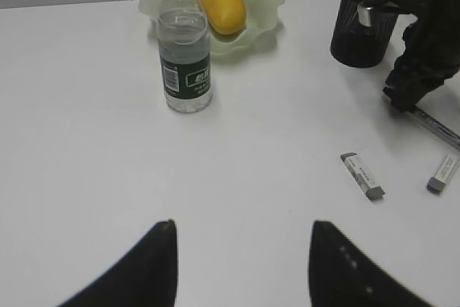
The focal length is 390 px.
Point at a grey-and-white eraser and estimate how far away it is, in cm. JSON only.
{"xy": [437, 182], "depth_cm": 41.7}
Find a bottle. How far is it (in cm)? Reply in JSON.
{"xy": [182, 25], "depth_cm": 40.7}
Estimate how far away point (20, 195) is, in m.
0.40
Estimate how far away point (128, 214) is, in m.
0.39
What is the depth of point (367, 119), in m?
0.49
